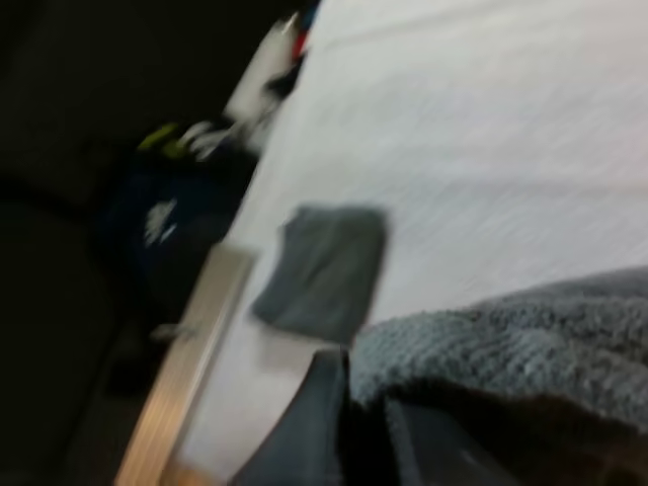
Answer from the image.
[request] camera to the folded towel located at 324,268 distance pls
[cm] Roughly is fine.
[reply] Around 61 cm
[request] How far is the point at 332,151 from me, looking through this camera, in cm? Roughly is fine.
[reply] Around 72 cm
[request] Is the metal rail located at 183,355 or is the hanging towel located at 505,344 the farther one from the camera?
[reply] The metal rail
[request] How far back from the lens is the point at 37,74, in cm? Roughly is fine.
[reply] Around 126 cm
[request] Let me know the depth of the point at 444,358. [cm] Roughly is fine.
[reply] Around 10 cm
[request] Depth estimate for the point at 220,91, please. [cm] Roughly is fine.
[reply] Around 149 cm
